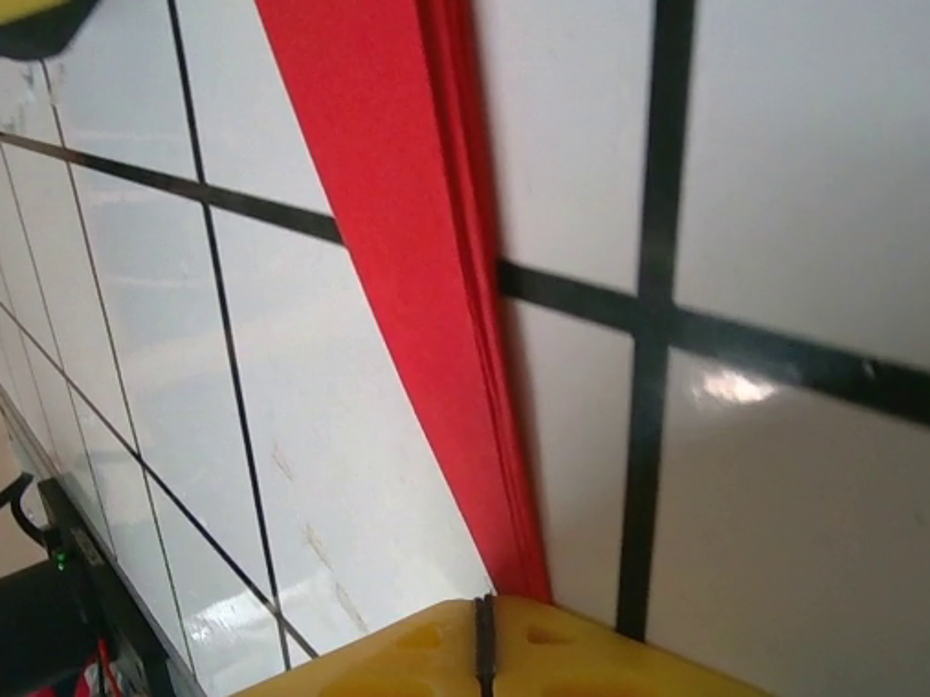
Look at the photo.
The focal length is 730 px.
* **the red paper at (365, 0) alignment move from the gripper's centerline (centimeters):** left: 1.3, up: 7.3
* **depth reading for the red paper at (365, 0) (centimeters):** 7.6
